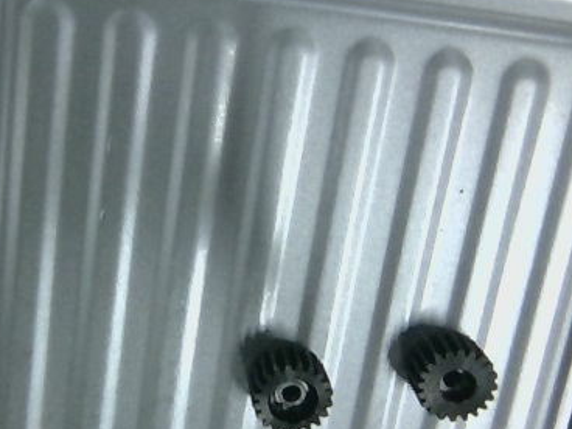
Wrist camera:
Q: the small dark toothed metal gear @ 449,372, width
I need it in millimetres. A rough figure will do.
A: 21 millimeters.
